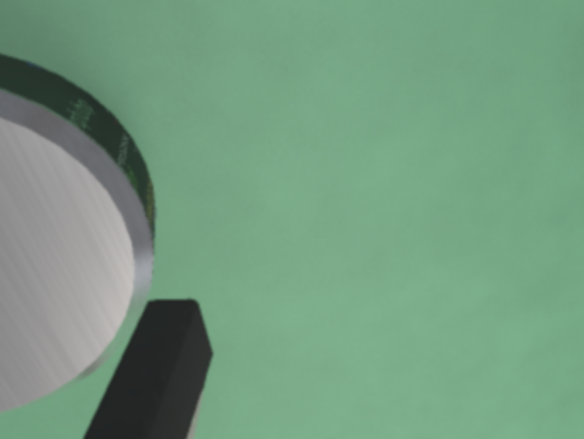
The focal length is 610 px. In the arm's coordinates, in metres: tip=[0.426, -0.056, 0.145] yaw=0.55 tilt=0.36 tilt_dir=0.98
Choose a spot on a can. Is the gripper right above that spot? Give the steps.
Can: pixel (36, 234)
Going straight down, the gripper lands at: (313, 91)
Error right in the picture ~ -0.069 m
Error up in the picture ~ -0.014 m
Picture right, in the arm's axes = (cos(yaw), sin(yaw)) = (cos(0.55), sin(0.55)) = (0.853, 0.523)
Picture up, in the arm's axes = (-sin(yaw), cos(yaw)) = (-0.523, 0.853)
Move = error right * picture right + error up * picture up = -0.069 * (0.853, 0.523) + (-0.014) * (-0.523, 0.853) = (-0.052, -0.048) m
Target = tip + move = (0.426, -0.056) + (-0.052, -0.048) = (0.374, -0.104) m
Length of the move = sqrt((-0.052)**2 + (-0.048)**2) = 0.071 m
Lined up (within 0.02 m)? 0.071 >= 0.02, so no
